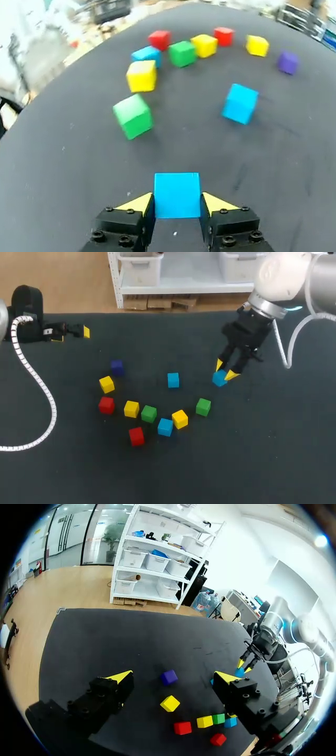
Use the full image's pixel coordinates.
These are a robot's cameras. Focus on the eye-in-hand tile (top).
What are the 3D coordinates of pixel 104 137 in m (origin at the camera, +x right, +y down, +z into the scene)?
(-0.076, 0.013, 0.186)

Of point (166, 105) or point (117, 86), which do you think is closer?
point (166, 105)

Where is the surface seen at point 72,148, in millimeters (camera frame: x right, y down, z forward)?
(-119, 26, 181)

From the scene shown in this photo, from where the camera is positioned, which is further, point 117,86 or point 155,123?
point 117,86

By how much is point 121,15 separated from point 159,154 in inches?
77.73

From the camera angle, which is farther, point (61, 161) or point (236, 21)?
point (236, 21)

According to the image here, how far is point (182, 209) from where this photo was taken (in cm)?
9.9

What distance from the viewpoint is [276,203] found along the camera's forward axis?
0.400 feet

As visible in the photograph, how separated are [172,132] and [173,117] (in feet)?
0.07

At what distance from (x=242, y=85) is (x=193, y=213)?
19.3 cm

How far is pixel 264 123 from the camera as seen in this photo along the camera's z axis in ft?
0.58

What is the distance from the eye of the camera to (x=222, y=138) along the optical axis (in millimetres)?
172

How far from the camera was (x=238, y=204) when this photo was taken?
12.9 cm

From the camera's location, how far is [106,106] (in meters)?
0.22

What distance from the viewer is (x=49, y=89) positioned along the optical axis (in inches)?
10.54

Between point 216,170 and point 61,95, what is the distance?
0.27m

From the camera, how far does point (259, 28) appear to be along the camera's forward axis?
0.37m

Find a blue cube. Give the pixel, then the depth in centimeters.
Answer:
(177, 195), 10.4 centimeters
